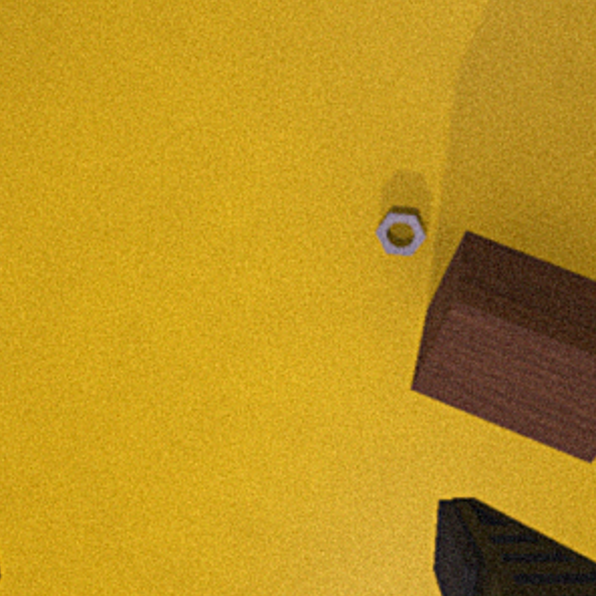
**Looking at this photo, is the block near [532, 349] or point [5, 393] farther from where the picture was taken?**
The farther one is point [5, 393].

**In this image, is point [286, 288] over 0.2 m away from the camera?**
yep

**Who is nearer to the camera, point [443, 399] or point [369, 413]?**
Point [443, 399] is closer to the camera.

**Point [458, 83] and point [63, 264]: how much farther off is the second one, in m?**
By about 0.08 m.

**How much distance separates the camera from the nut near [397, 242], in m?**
Looks like 0.27 m.

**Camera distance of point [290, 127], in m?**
Its depth is about 0.26 m.

